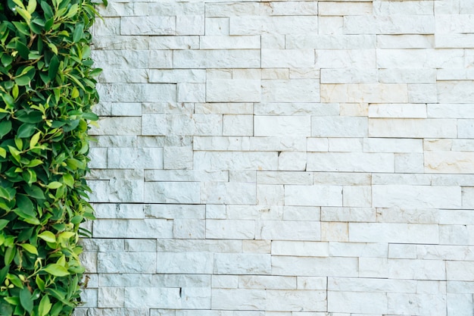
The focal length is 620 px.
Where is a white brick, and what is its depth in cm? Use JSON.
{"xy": [389, 24], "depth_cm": 205.2}
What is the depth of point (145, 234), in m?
2.07
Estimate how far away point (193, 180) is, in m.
2.07
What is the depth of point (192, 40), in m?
2.08
